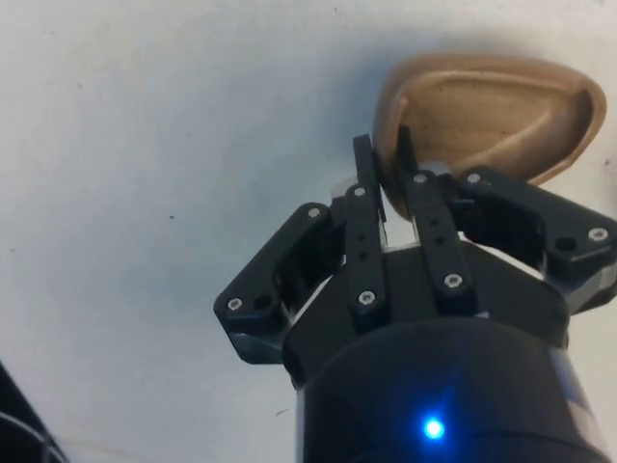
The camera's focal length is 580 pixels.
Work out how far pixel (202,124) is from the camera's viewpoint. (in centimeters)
31.1
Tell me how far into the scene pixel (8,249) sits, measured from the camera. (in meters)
0.388
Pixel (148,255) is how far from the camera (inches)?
15.0
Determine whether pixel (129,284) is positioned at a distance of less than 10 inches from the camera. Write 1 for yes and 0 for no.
0
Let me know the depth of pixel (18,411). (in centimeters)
53.2
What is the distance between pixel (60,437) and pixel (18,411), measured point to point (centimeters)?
4.8
